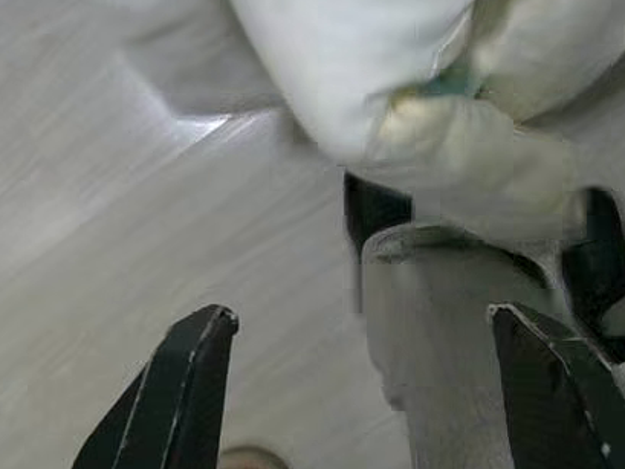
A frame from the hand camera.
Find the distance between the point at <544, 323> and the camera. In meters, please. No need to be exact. The depth is 0.10 m.
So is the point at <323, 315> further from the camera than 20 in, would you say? Yes
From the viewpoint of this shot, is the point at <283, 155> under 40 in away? Yes
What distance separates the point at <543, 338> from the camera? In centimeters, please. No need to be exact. The depth is 9 cm.
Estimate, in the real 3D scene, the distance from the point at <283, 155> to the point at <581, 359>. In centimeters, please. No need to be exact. My estimate is 54 cm.
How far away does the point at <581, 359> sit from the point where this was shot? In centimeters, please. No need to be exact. That's 9 cm.
